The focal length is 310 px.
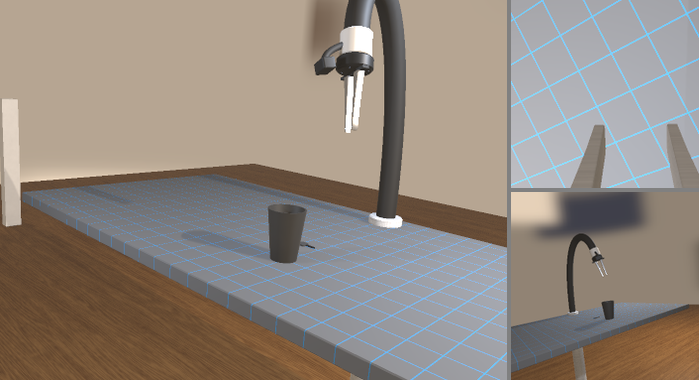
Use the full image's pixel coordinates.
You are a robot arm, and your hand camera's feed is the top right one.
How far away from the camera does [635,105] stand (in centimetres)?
41.6

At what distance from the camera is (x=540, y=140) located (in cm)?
48.7

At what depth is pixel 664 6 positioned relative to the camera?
364 millimetres

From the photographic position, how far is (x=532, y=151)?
0.498 metres

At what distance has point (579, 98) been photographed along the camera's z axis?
444 mm
